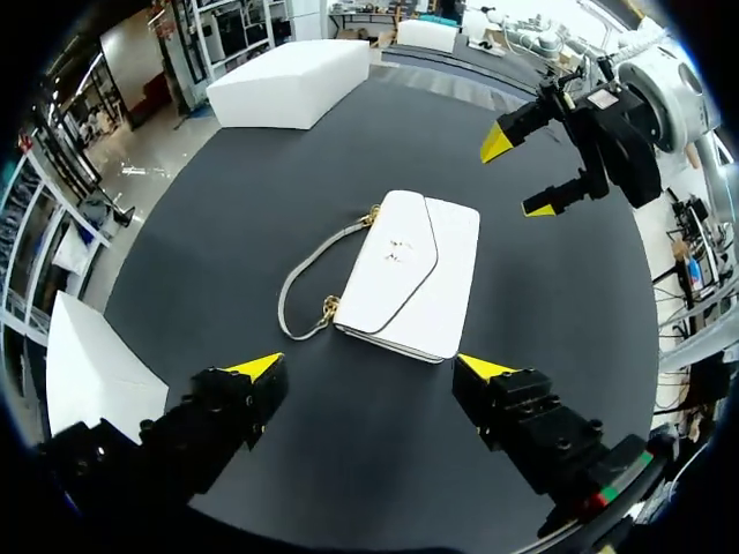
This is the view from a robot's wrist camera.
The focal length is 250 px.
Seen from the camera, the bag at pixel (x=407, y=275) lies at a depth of 0.268m.
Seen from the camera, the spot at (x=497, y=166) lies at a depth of 0.437m.
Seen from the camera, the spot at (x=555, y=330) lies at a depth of 0.293m.
